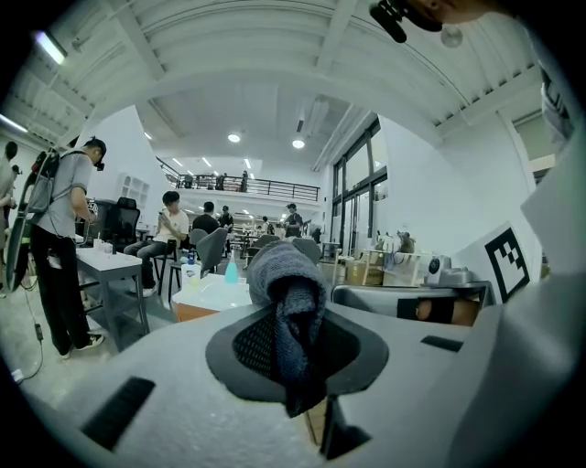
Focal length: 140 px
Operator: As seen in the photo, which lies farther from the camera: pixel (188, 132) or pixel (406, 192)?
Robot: Pixel (188, 132)
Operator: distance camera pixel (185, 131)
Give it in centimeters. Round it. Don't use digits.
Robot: Three hundred seventy-five centimetres
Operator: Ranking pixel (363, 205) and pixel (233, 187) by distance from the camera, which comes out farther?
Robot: Pixel (233, 187)
